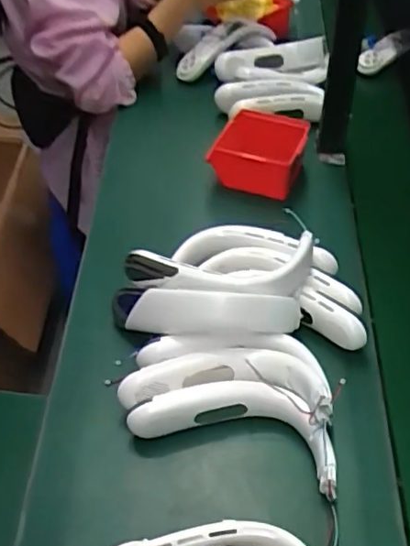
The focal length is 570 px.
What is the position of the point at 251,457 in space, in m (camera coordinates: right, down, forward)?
(0.049, 0.199, 0.593)

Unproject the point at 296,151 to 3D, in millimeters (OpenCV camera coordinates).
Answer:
(137, -171, 890)

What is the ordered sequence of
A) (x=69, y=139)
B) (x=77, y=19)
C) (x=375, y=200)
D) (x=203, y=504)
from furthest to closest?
1. (x=69, y=139)
2. (x=375, y=200)
3. (x=77, y=19)
4. (x=203, y=504)

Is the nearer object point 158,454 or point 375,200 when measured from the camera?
point 158,454

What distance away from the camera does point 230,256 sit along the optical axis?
0.759 meters

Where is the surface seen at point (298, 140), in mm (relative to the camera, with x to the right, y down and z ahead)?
(142, -188, 903)

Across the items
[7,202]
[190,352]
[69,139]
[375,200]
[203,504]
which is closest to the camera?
[203,504]

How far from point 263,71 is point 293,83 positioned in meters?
0.056

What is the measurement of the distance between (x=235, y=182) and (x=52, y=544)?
1.888 feet

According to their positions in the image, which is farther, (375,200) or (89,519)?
(375,200)

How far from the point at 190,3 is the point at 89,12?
215 millimetres

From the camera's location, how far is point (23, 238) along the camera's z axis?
1.527 meters

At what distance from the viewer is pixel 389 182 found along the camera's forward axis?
1.133 meters

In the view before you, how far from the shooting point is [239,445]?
60.4 cm

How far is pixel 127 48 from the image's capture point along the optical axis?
1.103 meters

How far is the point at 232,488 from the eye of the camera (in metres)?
0.570

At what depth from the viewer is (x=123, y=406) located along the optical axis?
62.0cm

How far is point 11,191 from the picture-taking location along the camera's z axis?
5.089ft

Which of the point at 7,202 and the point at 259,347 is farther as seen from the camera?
the point at 7,202

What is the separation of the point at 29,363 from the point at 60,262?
0.249 metres

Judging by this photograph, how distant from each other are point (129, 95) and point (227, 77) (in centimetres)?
17.4

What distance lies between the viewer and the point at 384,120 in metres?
1.132

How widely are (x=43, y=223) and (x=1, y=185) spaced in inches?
8.15
